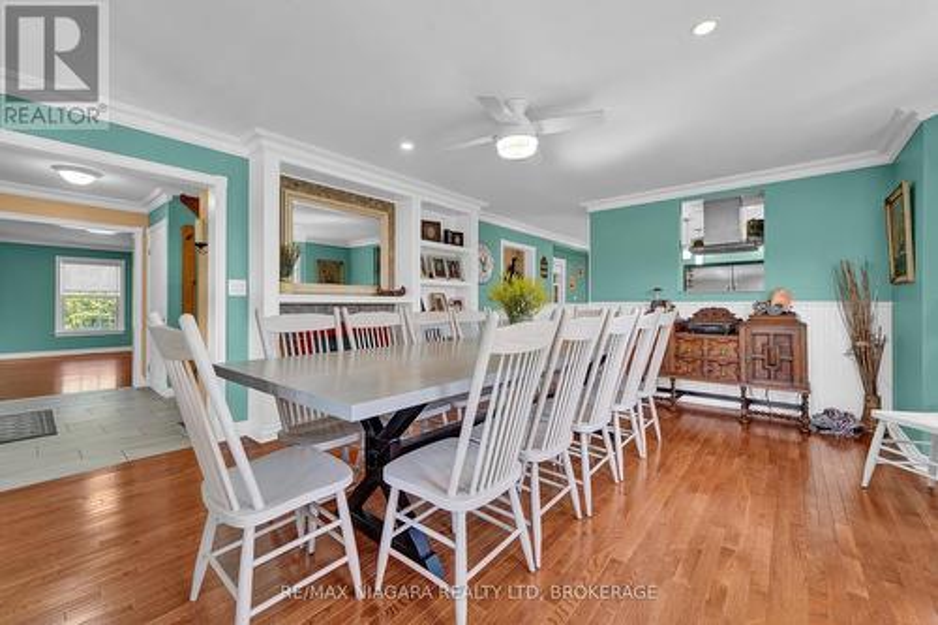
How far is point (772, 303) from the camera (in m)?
3.682
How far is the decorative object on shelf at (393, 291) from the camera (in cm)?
412.1
